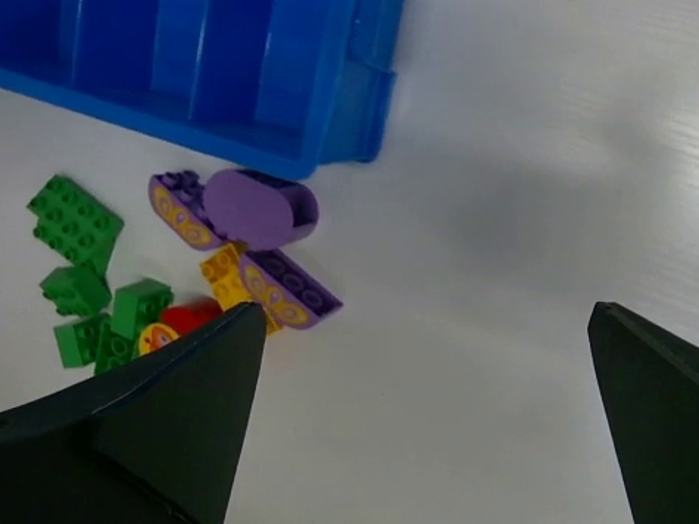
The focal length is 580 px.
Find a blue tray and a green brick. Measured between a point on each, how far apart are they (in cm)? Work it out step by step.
Blue tray: pixel (211, 12), depth ~ 29.8 cm
Green brick: pixel (77, 339), depth ~ 40.4 cm
Gap in the image plane ~ 23.3 cm
Depth gap = 40.4 - 29.8 = 10.6 cm
Distance = sqrt(gap in the image plane**2 + depth gap**2) = sqrt(23.3**2 + 10.6**2) = 25.6 cm
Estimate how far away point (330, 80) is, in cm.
25.5
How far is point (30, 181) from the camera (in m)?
0.43
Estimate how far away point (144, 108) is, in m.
0.30
